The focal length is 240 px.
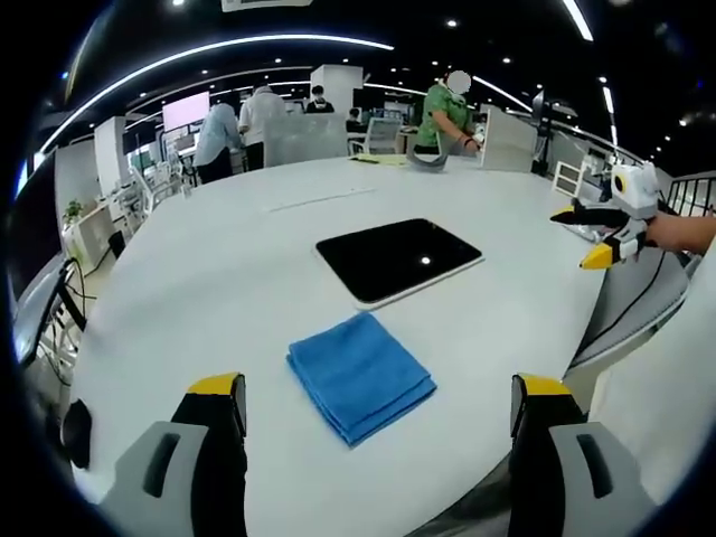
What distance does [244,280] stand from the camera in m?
0.297

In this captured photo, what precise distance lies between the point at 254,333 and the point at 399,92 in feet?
22.410

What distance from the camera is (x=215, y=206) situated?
0.558 meters

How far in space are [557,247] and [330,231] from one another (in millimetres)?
494

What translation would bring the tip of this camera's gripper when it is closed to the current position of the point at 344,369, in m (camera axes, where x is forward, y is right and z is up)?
(0.063, -0.020, -0.030)

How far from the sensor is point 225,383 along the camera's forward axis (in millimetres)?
83

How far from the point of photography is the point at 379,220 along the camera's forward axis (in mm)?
452

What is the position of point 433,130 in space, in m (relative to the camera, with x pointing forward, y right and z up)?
(1.491, 0.463, 1.067)

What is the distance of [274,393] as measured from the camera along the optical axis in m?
0.175

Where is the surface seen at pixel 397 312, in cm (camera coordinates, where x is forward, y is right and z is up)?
(26.0, 2.9, -4.3)

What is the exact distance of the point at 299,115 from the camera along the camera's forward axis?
3.201ft

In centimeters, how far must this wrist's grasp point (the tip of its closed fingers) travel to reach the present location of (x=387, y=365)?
7.7

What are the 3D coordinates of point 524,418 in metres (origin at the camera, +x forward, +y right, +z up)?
(0.065, 0.060, -0.057)

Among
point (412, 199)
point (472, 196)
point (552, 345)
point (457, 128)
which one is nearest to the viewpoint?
point (552, 345)

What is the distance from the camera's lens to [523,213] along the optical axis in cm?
56.8

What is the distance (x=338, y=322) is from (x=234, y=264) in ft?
0.685

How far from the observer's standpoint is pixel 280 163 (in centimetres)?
102.7

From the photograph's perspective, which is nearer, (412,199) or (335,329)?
(335,329)

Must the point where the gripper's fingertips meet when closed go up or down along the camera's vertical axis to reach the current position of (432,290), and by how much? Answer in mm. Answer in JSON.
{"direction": "up", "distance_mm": 29}

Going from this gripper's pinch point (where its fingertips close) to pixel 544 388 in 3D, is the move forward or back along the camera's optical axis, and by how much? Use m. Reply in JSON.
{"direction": "back", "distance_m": 0.047}

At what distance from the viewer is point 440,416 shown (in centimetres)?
16.3

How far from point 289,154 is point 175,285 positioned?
97.5cm

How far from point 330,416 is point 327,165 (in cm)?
97.8

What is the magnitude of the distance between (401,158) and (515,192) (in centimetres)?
60.3

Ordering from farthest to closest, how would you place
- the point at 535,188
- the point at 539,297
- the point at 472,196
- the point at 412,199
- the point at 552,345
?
the point at 535,188, the point at 472,196, the point at 412,199, the point at 539,297, the point at 552,345

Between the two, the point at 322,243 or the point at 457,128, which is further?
the point at 457,128

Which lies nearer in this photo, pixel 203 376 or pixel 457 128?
pixel 203 376
